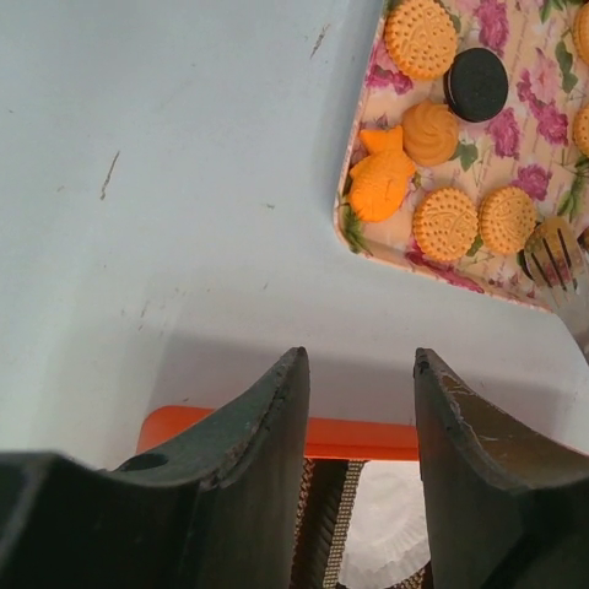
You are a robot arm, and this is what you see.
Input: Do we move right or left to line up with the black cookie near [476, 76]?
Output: Right.
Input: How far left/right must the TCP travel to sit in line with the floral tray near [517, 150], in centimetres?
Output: 11.1 cm to the right.
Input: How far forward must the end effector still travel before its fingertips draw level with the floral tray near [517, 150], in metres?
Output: 0.240 m.
